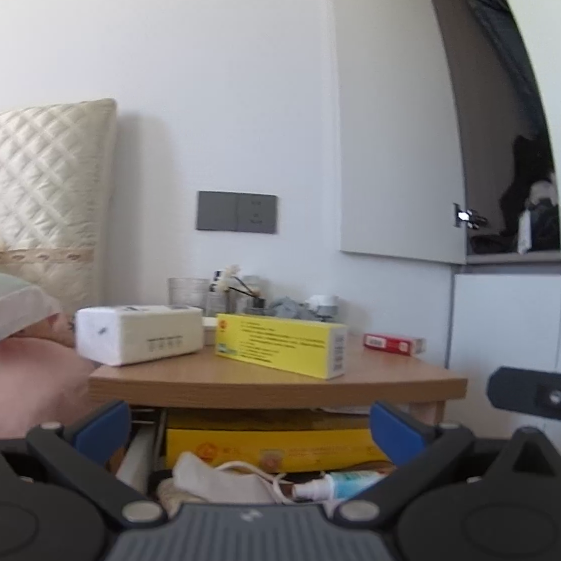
To sit at the horizontal centre of the frame, the red pack at pixel [394, 343] should move left.
The side of the image the white tissue pack at pixel [122, 334] must move toward to reach the long yellow box at pixel [310, 348] is the right.
